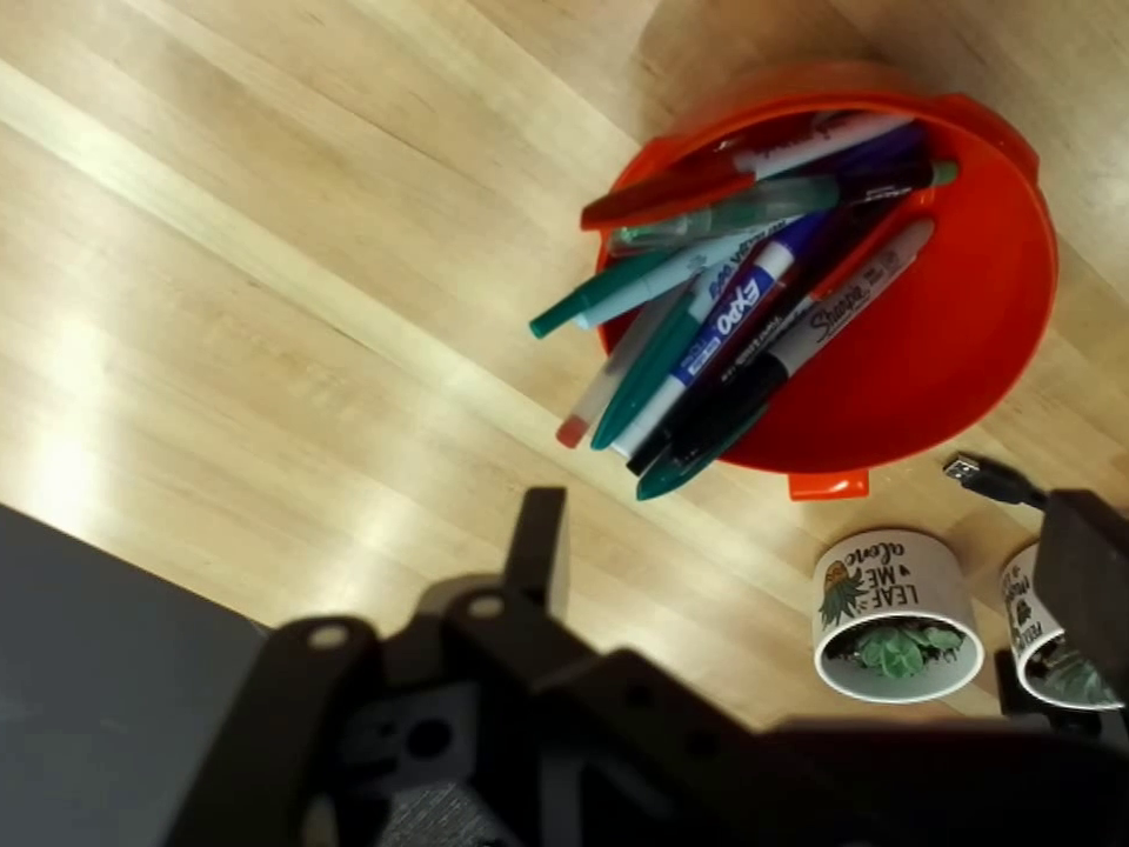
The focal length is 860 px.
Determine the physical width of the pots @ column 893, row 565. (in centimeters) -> Something like 7.5cm.
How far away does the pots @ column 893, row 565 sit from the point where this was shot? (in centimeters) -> Estimated at 42.2cm.
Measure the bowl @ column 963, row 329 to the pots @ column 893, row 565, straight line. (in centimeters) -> Close to 15.2cm.
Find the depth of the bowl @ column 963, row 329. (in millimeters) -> About 310mm from the camera.
